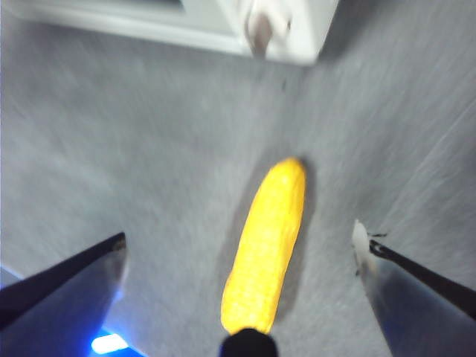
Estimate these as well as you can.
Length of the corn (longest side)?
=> 12.9 cm
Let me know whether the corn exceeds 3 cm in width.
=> yes
